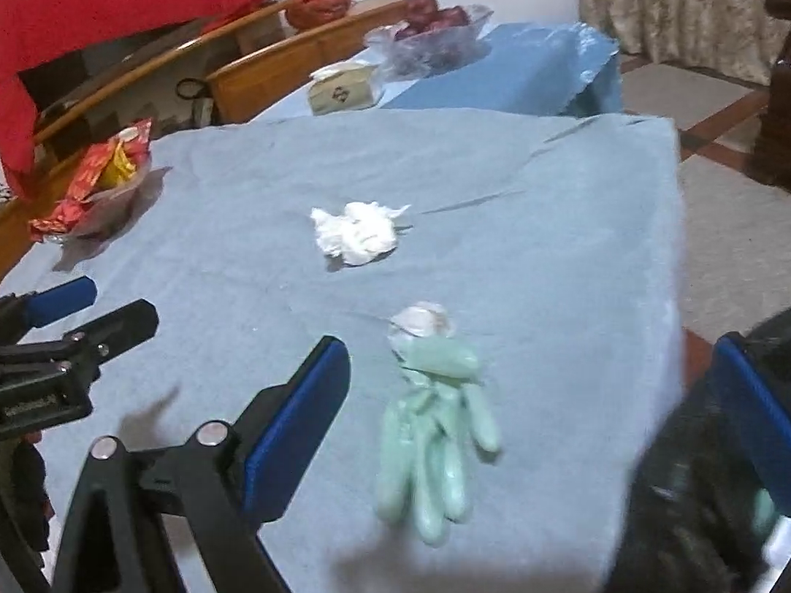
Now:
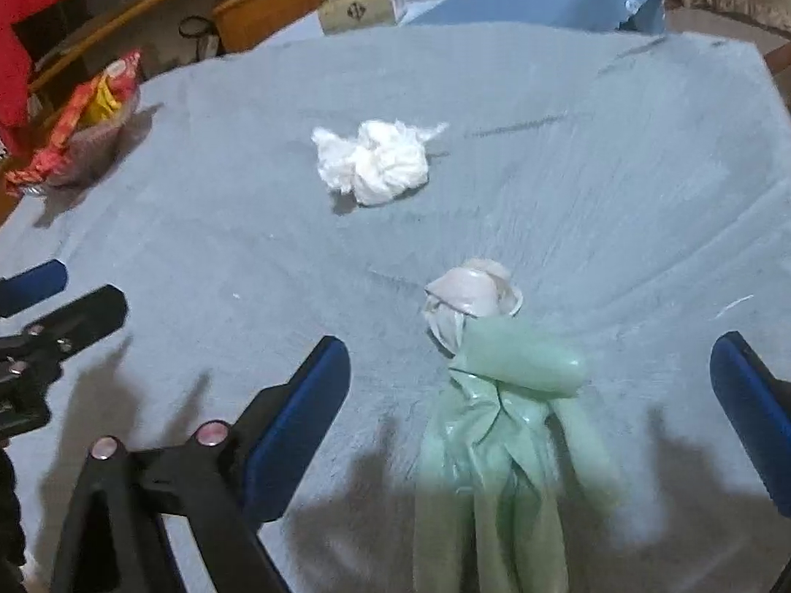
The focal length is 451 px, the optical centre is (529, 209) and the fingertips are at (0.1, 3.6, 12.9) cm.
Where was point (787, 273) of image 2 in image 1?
[636, 307]
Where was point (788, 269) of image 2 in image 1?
[638, 304]
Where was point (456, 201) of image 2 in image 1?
[416, 261]
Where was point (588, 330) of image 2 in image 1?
[497, 347]
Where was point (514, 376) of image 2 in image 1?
[439, 369]
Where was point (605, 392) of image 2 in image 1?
[504, 385]
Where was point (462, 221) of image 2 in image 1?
[420, 275]
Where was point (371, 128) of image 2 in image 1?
[354, 208]
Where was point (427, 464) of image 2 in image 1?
[387, 428]
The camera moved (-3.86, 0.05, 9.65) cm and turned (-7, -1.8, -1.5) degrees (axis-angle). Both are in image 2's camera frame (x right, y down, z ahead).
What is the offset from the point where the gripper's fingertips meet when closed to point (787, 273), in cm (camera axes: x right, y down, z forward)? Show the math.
In image 1: (636, 307)
Lens distortion: too large to triangulate
Estimated depth ≈ 16.9 cm
Right of the camera ≈ 11.1 cm
Down from the camera ≈ 2.7 cm
Offset = (right, down, depth) - fingertips = (11.1, 2.7, 16.9) - (0.1, 3.6, 12.9) = (11.0, -0.9, 4.0) cm
Would the fingertips close on that exact spot? no
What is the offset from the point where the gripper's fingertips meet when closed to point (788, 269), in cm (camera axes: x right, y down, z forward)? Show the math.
In image 1: (638, 304)
Lens distortion: too large to triangulate
Estimated depth ≈ 17.0 cm
Right of the camera ≈ 11.2 cm
Down from the camera ≈ 2.6 cm
Offset = (right, down, depth) - fingertips = (11.2, 2.6, 17.0) - (0.1, 3.6, 12.9) = (11.1, -1.0, 4.1) cm
Would the fingertips close on that exact spot? no
